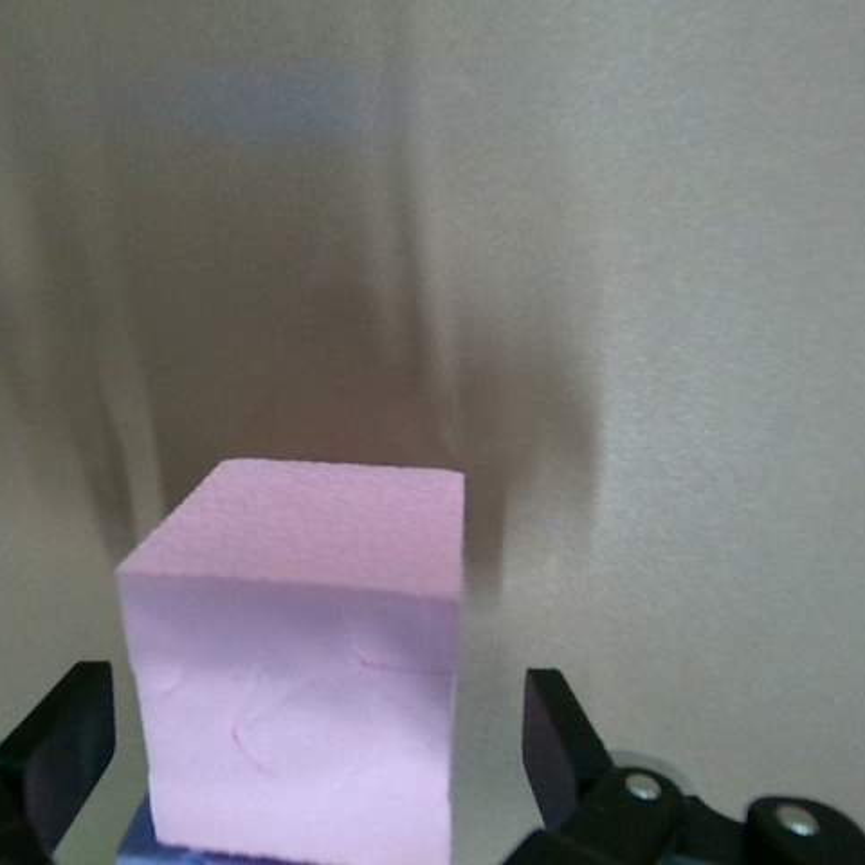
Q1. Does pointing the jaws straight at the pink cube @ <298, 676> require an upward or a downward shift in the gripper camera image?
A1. Up.

